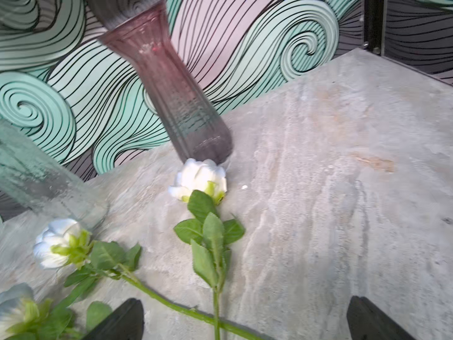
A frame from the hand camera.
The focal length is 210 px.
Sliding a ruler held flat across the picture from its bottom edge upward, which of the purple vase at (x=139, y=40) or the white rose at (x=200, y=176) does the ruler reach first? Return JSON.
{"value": "the white rose"}
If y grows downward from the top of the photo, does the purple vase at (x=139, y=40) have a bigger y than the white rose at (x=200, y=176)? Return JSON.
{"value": "no"}
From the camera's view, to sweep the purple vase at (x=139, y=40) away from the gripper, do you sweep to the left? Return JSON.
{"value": "yes"}
